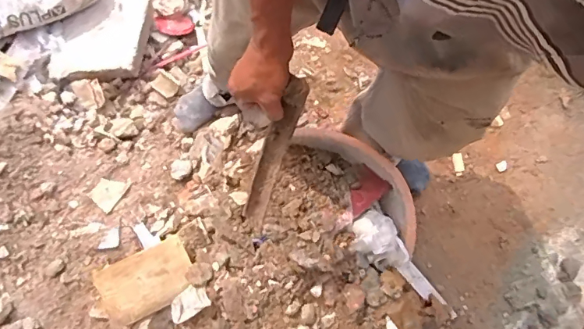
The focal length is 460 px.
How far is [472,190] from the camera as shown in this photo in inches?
45.42

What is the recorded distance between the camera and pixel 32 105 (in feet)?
3.50

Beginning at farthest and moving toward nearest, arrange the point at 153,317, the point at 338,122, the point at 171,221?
the point at 338,122 > the point at 171,221 > the point at 153,317

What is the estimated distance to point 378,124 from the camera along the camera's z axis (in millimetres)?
924

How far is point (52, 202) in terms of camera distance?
104.2 centimetres

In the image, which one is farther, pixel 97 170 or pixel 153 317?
pixel 97 170

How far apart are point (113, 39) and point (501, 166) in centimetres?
103.9

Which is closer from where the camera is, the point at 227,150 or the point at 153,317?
the point at 153,317

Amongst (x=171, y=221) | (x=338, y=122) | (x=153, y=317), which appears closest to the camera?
(x=153, y=317)

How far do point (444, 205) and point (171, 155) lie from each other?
69.0cm

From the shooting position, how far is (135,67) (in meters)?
1.14

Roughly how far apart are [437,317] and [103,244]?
76.1 cm

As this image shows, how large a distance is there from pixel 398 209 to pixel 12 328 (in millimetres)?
861

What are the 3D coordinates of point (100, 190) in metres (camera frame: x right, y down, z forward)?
(-0.458, 0.061, 1.076)

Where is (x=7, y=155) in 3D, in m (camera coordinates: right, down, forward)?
(-0.644, -0.020, 1.010)

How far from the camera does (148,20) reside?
1200mm

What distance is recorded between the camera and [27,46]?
1068mm

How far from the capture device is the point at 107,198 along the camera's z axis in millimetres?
1073

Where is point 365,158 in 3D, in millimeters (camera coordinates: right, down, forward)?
(164, -15, 1037)

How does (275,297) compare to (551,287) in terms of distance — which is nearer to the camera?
(275,297)

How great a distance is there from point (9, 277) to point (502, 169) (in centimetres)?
118.4

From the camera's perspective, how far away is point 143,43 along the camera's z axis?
3.855 ft

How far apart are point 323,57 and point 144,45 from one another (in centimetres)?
49.2
